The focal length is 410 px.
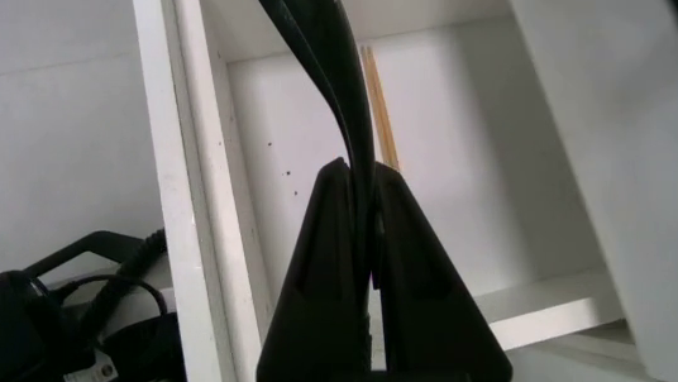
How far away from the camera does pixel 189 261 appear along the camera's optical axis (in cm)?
21.9

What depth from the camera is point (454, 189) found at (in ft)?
1.36

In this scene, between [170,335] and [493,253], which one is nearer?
[493,253]

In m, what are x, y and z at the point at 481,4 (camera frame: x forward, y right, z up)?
(0.420, 0.145, 0.192)

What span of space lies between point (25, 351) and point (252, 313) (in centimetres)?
34.9

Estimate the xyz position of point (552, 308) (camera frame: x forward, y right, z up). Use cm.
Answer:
(26.6, 13.6, -7.5)

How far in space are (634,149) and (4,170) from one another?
0.96 meters

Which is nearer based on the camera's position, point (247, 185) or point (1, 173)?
point (247, 185)

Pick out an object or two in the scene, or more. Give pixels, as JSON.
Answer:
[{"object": "black utensil", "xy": [306, 15]}]

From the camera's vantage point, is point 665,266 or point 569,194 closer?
point 665,266

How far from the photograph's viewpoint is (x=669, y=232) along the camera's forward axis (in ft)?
0.62

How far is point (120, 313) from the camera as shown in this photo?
49.6cm

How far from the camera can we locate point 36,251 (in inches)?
28.80

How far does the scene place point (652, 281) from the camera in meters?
0.20

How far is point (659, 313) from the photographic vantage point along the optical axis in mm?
203

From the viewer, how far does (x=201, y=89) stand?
0.28 meters

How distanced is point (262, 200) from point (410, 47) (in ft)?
0.75

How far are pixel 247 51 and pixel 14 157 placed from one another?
0.64 m
